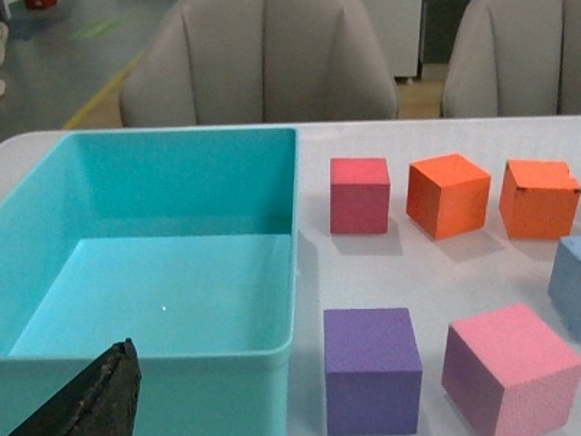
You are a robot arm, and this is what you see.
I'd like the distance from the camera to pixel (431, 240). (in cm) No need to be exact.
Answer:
58 cm
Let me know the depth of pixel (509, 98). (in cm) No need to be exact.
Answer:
103 cm
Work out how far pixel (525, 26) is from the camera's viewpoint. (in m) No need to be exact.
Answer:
1.02 m
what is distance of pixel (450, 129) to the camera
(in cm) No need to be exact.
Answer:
83 cm
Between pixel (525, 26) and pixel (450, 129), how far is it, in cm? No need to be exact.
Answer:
35 cm
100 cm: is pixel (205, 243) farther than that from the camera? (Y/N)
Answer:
N
